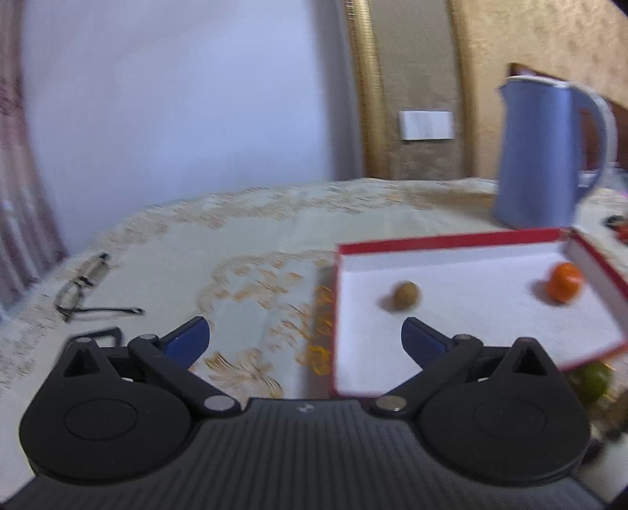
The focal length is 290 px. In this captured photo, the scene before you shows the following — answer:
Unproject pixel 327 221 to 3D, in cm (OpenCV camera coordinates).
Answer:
(3.4, -4.2, 42.9)

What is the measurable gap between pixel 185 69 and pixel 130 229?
547 millimetres

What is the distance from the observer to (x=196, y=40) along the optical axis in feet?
2.252

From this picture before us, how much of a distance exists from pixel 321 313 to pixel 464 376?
18.8 cm

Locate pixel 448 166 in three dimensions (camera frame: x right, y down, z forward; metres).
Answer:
(0.433, -0.249, 0.784)

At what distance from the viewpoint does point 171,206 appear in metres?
0.625

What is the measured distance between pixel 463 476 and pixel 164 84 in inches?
39.68

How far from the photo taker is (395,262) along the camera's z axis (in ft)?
0.968

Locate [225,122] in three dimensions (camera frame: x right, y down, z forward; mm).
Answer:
(-238, -379, 798)

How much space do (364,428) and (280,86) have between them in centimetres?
89.0

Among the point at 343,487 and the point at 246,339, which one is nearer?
the point at 343,487

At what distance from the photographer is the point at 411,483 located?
0.038 m

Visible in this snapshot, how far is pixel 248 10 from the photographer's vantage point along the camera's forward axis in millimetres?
657

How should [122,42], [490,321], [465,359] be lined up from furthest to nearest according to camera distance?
[122,42] > [490,321] > [465,359]

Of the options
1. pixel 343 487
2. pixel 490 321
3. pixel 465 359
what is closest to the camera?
pixel 343 487

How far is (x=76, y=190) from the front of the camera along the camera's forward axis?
0.811 meters

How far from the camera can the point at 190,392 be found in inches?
2.55

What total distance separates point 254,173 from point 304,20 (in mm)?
514

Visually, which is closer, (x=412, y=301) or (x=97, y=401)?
(x=97, y=401)

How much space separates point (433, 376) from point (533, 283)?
26.2 cm

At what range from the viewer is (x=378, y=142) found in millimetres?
721

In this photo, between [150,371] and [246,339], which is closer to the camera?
[150,371]

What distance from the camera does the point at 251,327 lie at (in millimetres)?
250
